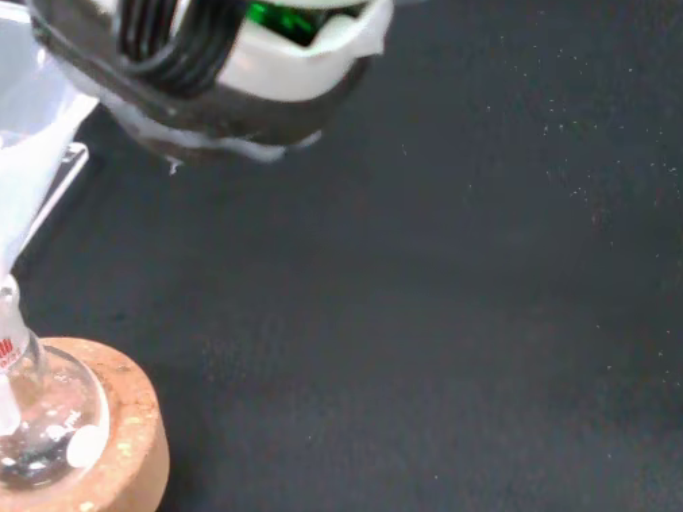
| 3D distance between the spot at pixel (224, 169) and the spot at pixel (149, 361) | 12.2 centimetres |
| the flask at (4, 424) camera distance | 23.7 centimetres |
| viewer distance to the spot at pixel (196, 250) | 36.5 centimetres |
